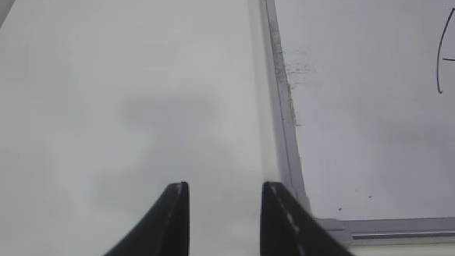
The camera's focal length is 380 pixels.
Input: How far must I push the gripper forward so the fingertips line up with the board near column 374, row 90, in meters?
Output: 0.261m.
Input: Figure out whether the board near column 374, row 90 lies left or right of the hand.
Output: Right.
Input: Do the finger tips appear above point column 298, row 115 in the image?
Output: No.
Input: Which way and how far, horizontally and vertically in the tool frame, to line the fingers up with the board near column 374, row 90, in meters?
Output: Right 0.150m, then down 0.047m.
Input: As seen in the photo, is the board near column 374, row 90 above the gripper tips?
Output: Yes.
